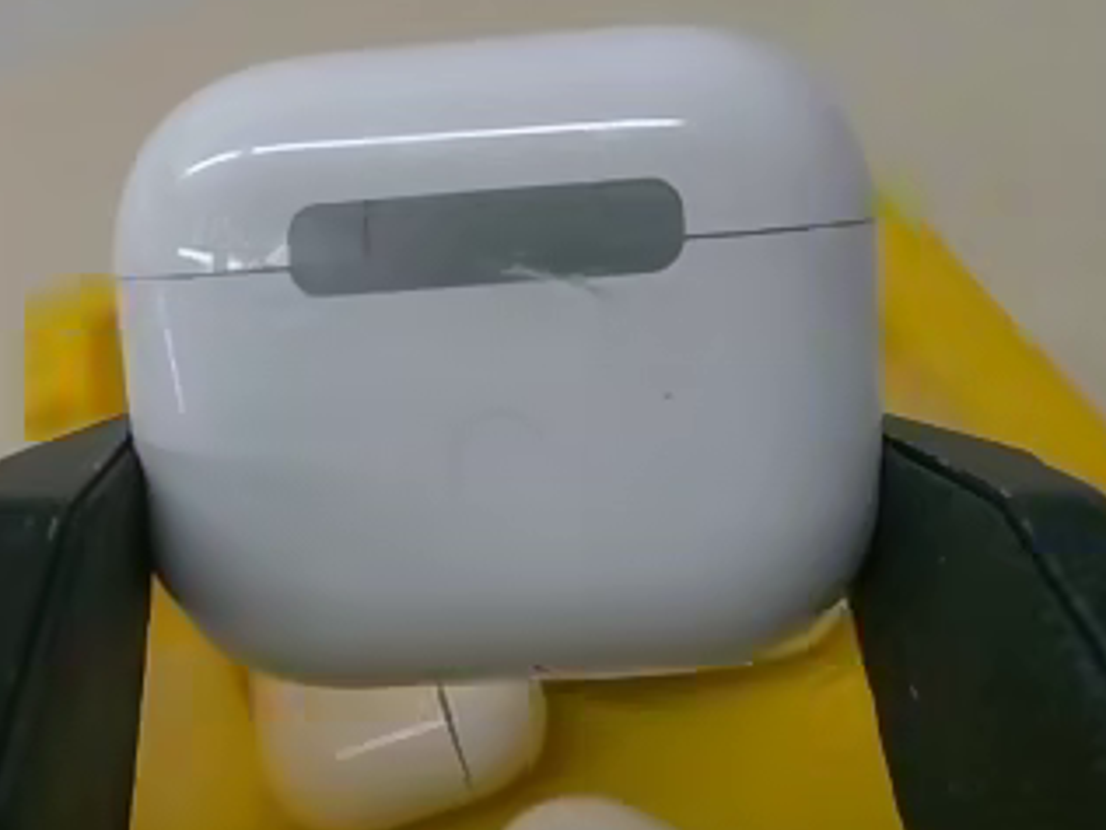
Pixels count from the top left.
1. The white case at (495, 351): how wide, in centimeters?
4.7 cm
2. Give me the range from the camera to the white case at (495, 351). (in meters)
0.085 m
